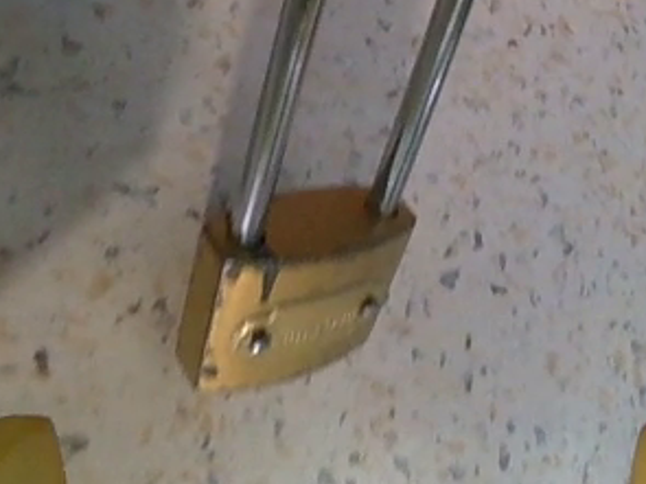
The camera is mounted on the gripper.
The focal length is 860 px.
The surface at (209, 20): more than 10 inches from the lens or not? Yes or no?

no

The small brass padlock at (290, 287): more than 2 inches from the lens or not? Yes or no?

yes

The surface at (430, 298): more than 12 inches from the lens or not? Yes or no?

no

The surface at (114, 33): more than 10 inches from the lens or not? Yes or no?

no

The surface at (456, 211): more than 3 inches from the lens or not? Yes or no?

yes

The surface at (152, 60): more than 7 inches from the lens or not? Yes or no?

no

